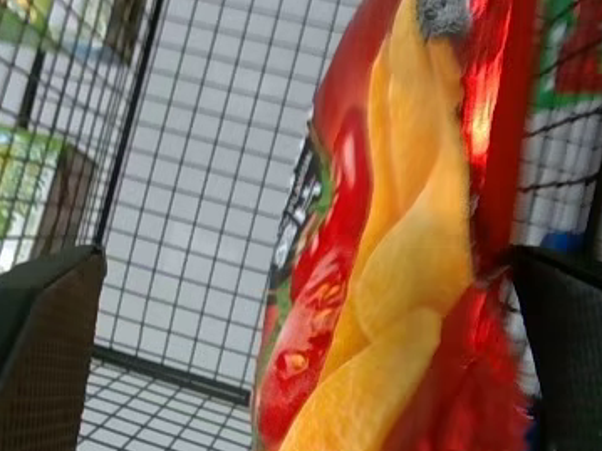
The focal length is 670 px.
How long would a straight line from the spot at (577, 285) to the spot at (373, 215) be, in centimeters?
3.4 cm
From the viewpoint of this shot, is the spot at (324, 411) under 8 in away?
yes
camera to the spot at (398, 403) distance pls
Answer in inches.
3.6 in
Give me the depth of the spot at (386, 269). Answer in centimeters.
10.0 cm
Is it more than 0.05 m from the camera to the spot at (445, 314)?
yes
